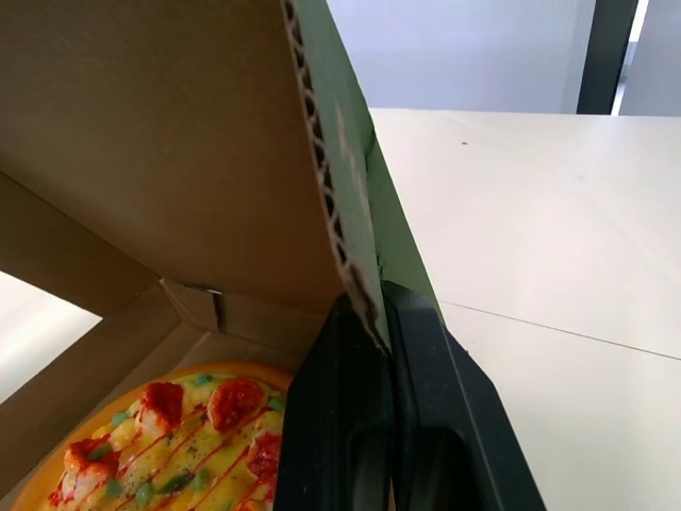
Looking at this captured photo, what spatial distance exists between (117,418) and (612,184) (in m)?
0.441

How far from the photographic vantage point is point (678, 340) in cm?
24.6

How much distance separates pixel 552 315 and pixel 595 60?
522 mm

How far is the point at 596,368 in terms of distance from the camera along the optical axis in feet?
0.787

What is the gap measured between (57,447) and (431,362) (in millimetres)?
288

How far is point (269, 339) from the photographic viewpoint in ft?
0.960

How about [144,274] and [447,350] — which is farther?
[144,274]

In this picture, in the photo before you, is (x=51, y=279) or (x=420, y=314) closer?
(x=420, y=314)

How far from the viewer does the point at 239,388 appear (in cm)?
24.3

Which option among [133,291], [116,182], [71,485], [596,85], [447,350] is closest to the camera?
[447,350]

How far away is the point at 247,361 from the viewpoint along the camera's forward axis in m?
0.296

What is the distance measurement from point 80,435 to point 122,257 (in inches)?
4.37

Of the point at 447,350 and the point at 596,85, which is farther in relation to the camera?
the point at 596,85

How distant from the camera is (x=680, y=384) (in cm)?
22.4

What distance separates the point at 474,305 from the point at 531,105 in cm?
53.8

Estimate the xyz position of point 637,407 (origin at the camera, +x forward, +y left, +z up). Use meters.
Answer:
(0.219, -0.159, -0.080)

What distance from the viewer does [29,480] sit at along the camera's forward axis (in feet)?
0.797

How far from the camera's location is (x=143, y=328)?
11.54 inches

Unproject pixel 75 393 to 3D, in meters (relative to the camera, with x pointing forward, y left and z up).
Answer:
(0.269, 0.172, -0.089)

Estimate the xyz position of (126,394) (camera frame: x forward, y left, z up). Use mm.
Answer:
(266, 137, -89)

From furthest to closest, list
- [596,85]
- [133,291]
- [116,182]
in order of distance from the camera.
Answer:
[596,85] → [133,291] → [116,182]

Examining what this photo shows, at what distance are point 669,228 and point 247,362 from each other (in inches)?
13.24

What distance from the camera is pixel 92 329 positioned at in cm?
27.7
